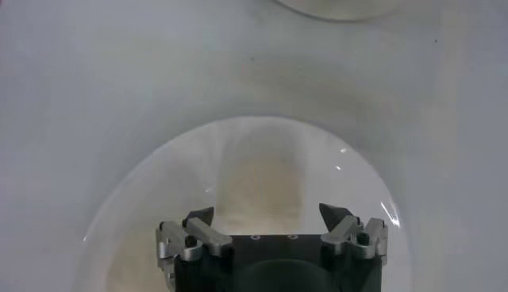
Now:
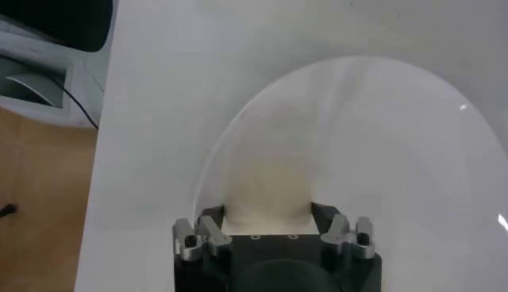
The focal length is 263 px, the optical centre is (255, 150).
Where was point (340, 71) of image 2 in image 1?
[234, 130]
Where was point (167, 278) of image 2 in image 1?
out of view
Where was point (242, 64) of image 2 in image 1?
[137, 121]
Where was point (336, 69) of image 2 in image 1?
[229, 128]
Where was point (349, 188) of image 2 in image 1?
hidden
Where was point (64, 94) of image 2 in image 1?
out of view
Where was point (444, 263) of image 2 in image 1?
out of view
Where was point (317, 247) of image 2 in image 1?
on the gripper
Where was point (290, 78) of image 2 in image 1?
[183, 138]
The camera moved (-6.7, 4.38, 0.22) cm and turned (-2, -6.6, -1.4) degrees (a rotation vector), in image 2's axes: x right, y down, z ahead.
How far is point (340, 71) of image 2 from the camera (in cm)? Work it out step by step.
In image 1: (234, 130)
Lens distortion: small
Without the rotation = (234, 130) rotated by (2, 6.6, 1.4) degrees = (265, 121)
Shift in x = 265 - 340 = -75 px
Pixels from centre = 265 - 255 = 10 px
Depth = (focal length · move right - pixels from centre · move ahead) / shift = (263 · (-6.7) - 10 · 0.22) / (-75) = (-1762.1 - 2.2) / (-75) = -1764.3 / (-75) = 23.5 cm
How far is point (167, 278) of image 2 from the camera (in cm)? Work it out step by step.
In image 1: out of view, so can't triangulate
Depth by eye ≈ 23.9 cm
